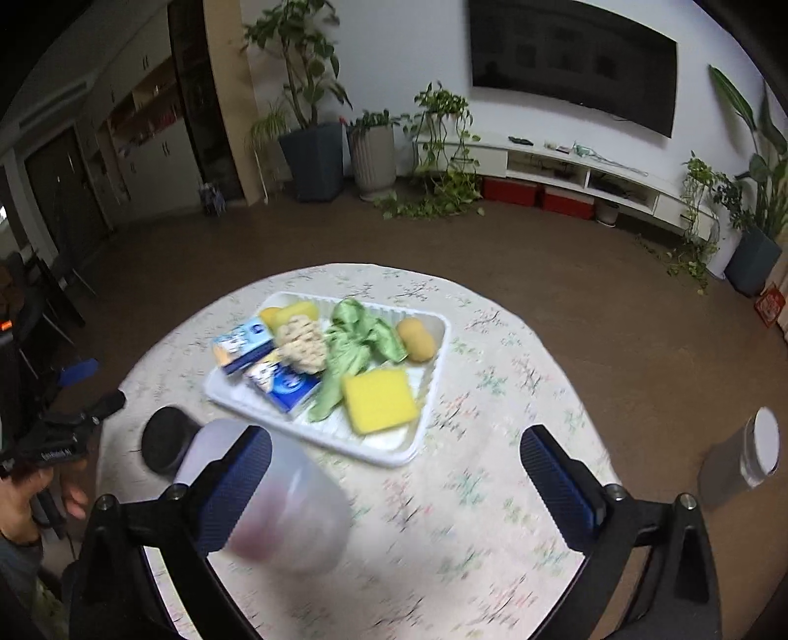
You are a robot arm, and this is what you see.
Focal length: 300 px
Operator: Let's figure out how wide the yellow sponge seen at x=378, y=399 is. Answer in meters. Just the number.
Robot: 0.066
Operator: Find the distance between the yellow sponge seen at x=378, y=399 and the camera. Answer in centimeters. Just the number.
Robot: 29.5
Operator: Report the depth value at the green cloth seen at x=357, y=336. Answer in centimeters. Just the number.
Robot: 34.4
